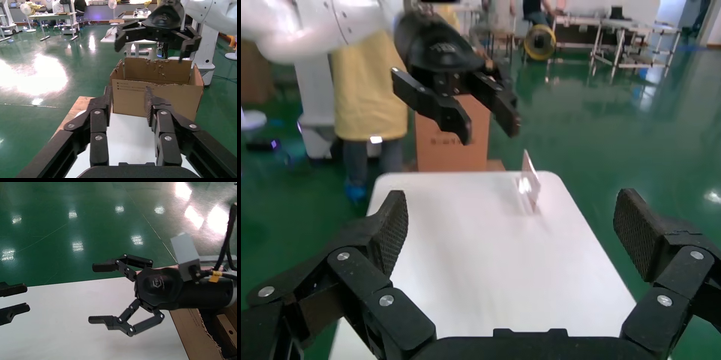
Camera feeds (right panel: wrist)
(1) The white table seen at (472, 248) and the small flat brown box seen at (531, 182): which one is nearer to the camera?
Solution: The white table.
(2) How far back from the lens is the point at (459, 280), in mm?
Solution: About 660 millimeters.
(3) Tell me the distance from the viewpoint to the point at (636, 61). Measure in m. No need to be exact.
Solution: About 4.60 meters.
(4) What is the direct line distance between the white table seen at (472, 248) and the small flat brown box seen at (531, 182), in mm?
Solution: About 242 millimeters.
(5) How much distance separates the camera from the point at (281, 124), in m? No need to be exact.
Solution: About 2.96 meters.
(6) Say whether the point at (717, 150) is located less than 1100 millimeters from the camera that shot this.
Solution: No.
